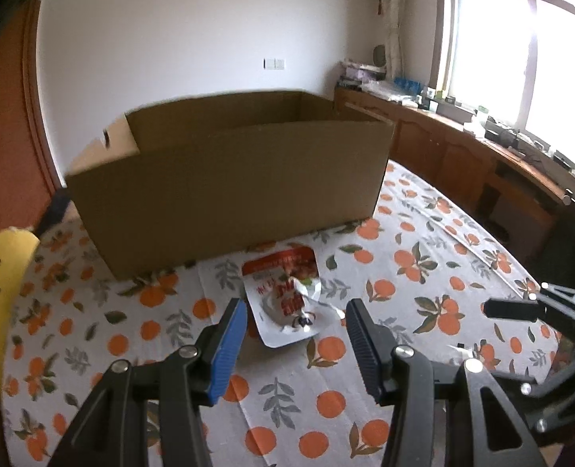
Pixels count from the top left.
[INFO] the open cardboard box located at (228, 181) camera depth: 18.8 cm
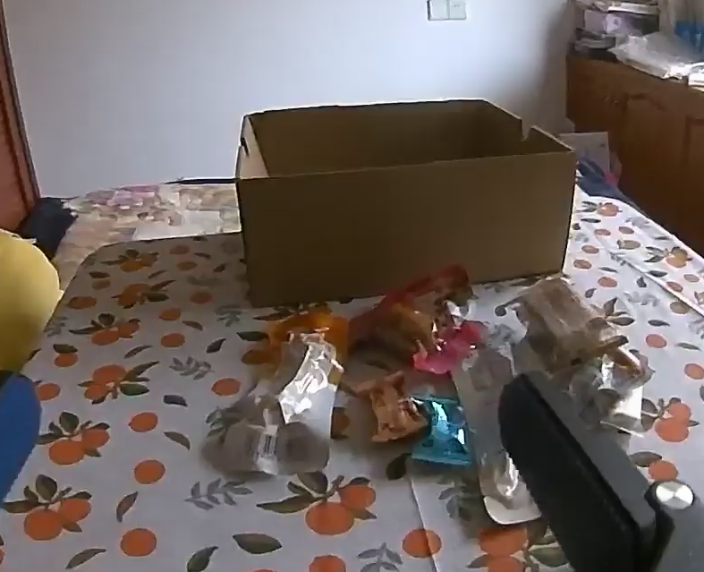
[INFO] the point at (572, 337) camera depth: 37.2 cm
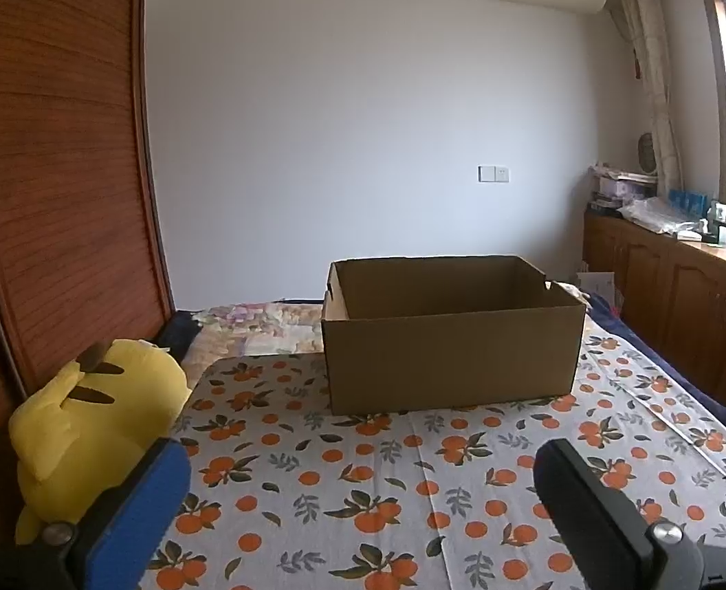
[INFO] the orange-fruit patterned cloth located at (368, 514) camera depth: 33.5 cm
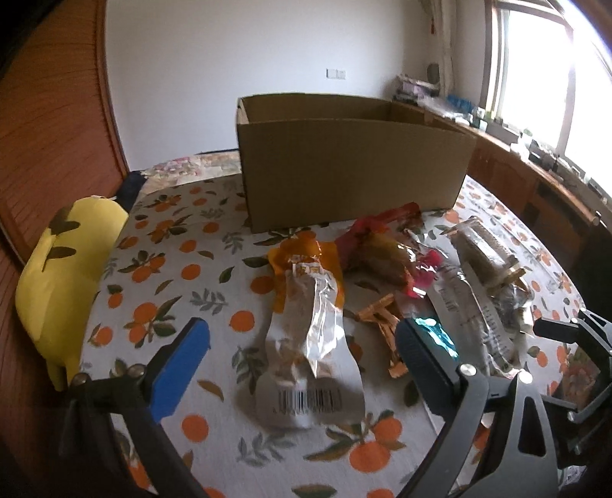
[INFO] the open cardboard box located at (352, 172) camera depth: 23.0 cm
